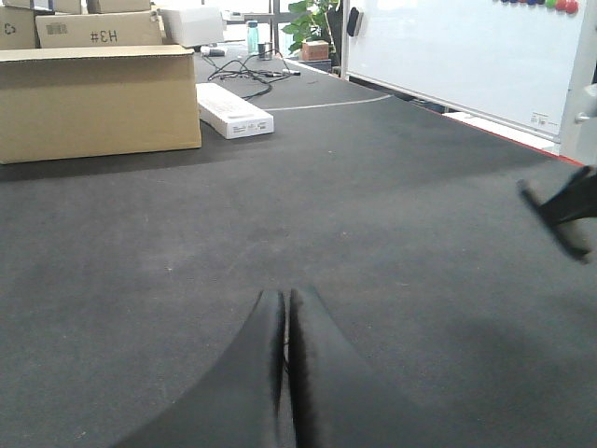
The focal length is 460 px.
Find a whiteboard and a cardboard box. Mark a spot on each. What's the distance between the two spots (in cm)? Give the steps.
Whiteboard: pixel (494, 60), depth ≈ 123.2 cm
Cardboard box: pixel (117, 100), depth ≈ 103.4 cm
Gap in the image plane ≈ 94.2 cm
Depth gap = 123.2 - 103.4 = 19.8 cm
Straight-line distance = sqrt(gap in the image plane^2 + depth gap^2) = sqrt(94.2^2 + 19.8^2) = 96.3 cm
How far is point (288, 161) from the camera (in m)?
1.050
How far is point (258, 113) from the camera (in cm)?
127.3
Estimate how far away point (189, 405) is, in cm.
7.2
